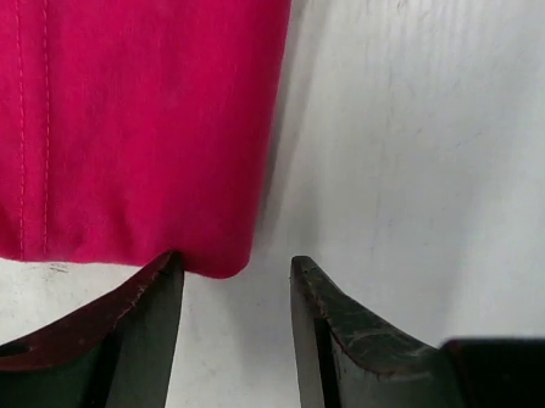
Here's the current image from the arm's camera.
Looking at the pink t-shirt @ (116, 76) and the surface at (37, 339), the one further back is the pink t-shirt @ (116, 76).
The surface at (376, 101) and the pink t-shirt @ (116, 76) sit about 72 millimetres from each other.
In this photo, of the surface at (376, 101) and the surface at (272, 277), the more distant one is the surface at (272, 277).
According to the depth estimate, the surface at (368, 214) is 152 millimetres from the camera.
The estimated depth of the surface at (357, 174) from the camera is 147 millimetres.
